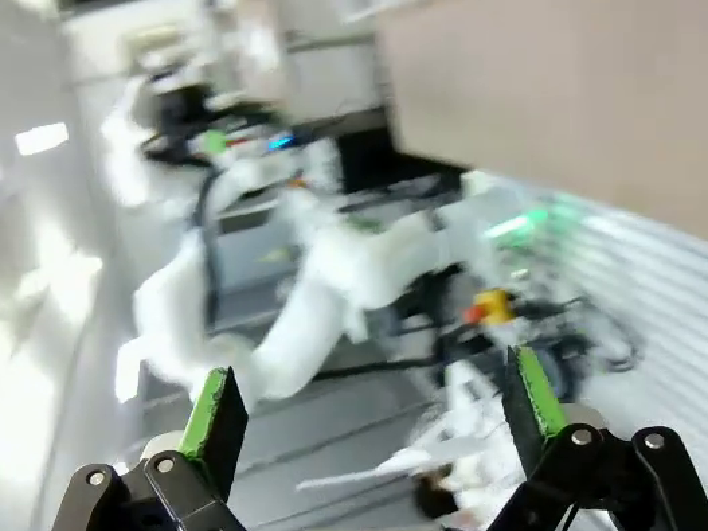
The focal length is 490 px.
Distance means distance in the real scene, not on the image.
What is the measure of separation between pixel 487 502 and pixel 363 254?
2.411 ft

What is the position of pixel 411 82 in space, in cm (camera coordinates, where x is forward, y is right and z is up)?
(87.8, 11.0, 34.7)

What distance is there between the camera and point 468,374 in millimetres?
1104

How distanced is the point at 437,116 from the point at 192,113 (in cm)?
42.7

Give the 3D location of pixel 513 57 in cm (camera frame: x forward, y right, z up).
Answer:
(58.6, 21.4, 27.8)

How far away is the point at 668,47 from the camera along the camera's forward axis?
1.194 ft

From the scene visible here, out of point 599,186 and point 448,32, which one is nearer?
point 599,186

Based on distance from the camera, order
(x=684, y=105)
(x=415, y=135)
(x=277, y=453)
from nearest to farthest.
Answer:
(x=684, y=105)
(x=415, y=135)
(x=277, y=453)

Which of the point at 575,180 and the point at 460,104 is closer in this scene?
the point at 575,180

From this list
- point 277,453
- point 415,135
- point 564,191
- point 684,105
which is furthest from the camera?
point 277,453

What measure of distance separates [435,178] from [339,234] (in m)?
1.381

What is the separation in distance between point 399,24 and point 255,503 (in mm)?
3545

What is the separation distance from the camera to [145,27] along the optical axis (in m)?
5.166

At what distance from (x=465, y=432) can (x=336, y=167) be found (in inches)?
48.20

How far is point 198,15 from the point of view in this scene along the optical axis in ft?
17.437

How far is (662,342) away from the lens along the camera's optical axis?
64.3cm

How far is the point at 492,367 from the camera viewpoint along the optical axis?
3.578 ft

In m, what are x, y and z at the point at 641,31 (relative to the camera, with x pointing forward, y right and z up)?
(0.386, 0.287, 0.232)

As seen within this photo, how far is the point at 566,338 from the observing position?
2.839 ft

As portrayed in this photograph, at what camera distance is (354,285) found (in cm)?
80.8

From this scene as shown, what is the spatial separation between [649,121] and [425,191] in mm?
1838

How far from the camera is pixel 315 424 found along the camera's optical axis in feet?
13.187

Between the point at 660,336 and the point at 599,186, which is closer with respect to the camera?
the point at 599,186
